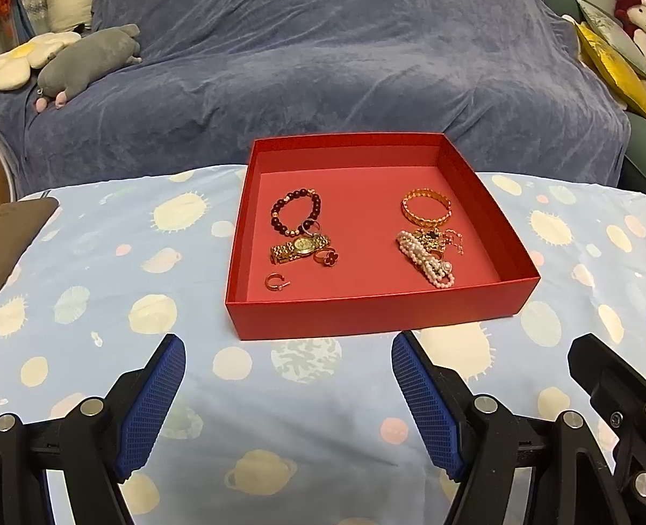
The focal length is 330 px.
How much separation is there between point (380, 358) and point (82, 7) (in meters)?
1.85

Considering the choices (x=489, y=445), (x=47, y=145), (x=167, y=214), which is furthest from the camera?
(x=47, y=145)

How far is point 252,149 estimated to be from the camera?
35.5cm

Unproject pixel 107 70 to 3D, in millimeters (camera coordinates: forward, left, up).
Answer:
(828, 728, 666)

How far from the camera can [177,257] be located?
30.5 centimetres

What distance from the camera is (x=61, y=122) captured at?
0.71 m

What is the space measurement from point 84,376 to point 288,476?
0.18 m

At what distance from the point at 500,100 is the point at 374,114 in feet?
1.19

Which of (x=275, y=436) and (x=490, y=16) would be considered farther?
(x=490, y=16)

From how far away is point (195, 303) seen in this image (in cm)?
26.9

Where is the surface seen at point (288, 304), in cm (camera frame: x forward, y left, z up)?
(21.6, 2.2, -2.8)

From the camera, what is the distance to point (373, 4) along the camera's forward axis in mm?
892

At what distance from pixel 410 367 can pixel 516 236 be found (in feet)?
0.71

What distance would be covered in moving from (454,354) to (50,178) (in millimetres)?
1171

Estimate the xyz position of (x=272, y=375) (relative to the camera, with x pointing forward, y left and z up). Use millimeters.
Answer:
(228, 35, -82)

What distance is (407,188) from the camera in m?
0.38

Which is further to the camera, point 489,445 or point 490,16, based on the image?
point 490,16

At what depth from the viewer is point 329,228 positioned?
0.34 m

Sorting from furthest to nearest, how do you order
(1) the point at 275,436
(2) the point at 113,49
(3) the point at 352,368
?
(2) the point at 113,49 > (3) the point at 352,368 > (1) the point at 275,436

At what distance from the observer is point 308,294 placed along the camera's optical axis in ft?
0.92

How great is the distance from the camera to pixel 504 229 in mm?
272

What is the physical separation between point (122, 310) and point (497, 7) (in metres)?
1.54

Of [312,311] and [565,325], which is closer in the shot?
[312,311]
